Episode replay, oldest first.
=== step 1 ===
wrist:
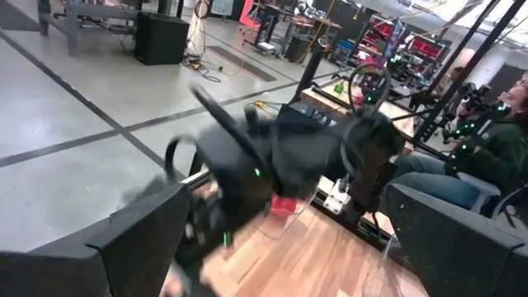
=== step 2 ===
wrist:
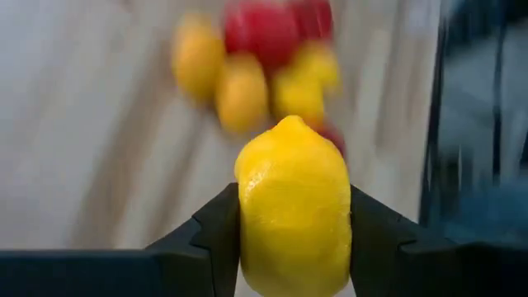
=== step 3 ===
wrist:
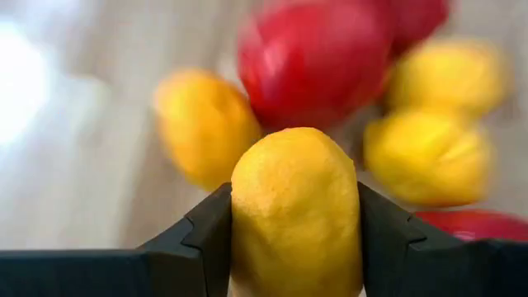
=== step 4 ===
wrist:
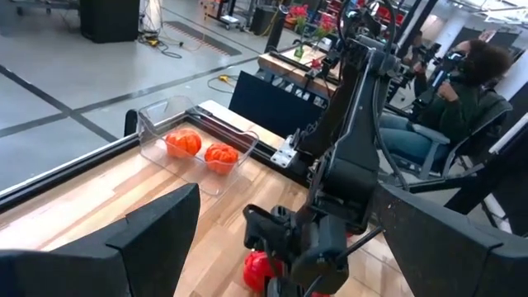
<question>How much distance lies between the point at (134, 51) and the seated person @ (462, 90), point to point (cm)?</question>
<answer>~340 centimeters</answer>
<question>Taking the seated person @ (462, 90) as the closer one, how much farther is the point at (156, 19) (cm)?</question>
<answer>Around 218 centimeters deeper.</answer>
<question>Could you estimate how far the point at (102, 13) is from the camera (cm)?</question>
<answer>Its depth is about 294 centimeters.</answer>
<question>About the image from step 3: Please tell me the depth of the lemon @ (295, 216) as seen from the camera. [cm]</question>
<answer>The lemon @ (295, 216) sits about 8 centimeters away.</answer>
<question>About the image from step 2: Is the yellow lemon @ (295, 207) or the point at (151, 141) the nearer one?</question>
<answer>The yellow lemon @ (295, 207) is closest.</answer>
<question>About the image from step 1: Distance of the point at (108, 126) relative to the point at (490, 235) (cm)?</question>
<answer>About 249 centimeters apart.</answer>
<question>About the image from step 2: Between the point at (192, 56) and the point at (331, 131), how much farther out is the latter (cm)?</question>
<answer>My estimate is 8 centimeters.</answer>
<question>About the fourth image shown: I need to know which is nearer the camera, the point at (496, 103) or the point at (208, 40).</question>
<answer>The point at (496, 103), I think.</answer>
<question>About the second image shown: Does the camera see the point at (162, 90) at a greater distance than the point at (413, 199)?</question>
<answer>no</answer>
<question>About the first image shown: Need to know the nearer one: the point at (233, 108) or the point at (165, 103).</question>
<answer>The point at (165, 103) is closer to the camera.</answer>
